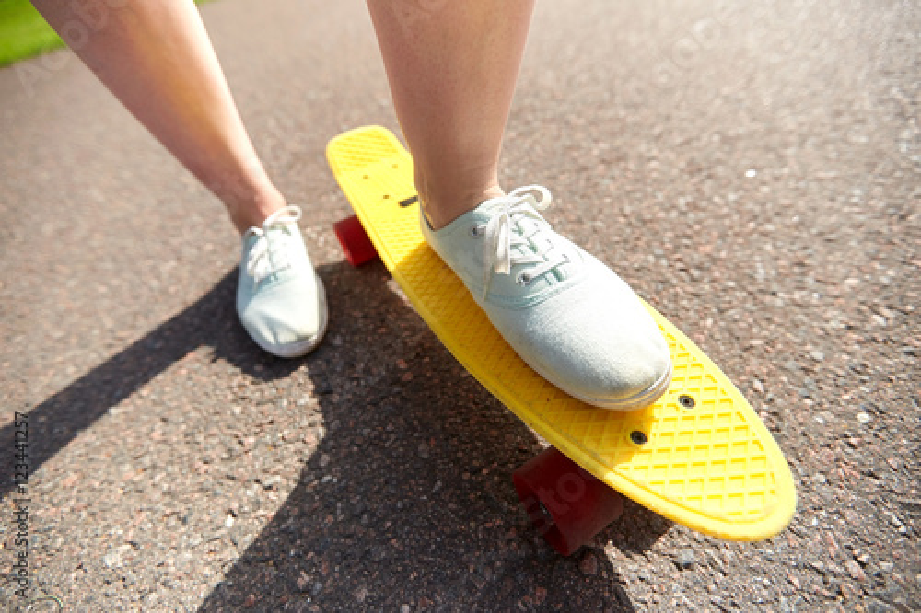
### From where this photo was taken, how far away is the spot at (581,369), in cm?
51.6 centimetres.

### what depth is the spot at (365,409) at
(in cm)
67.3 centimetres.

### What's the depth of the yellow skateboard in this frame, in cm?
51.5 centimetres.

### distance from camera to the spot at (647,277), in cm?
75.4 centimetres.

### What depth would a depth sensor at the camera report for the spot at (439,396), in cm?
67.2 centimetres.

